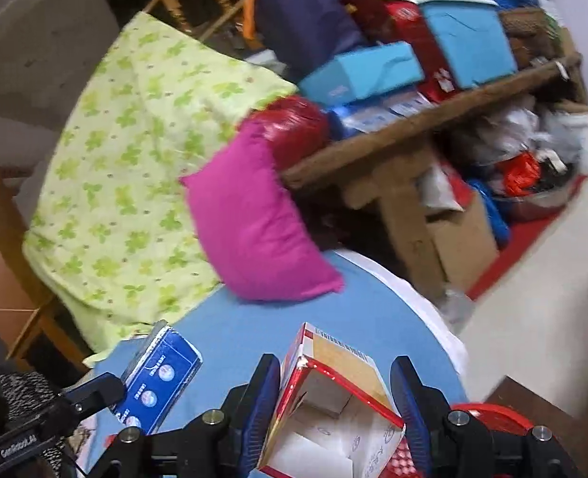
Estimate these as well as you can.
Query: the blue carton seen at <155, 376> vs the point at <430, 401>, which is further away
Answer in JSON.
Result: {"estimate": "blue carton seen at <155, 376>"}
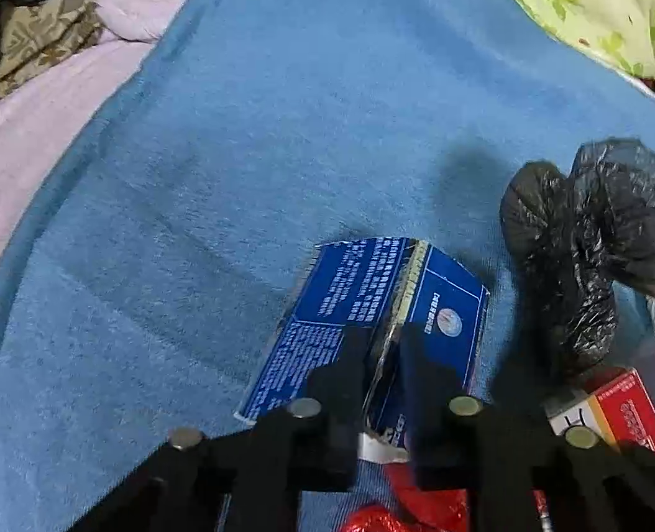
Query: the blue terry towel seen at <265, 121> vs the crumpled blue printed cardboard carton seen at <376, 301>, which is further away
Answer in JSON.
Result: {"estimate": "blue terry towel"}
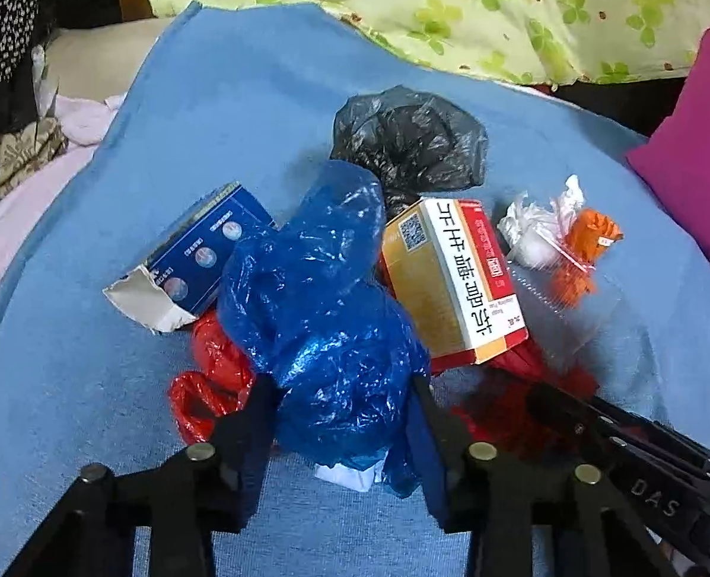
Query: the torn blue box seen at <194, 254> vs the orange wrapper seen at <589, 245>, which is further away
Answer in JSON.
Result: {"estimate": "orange wrapper"}
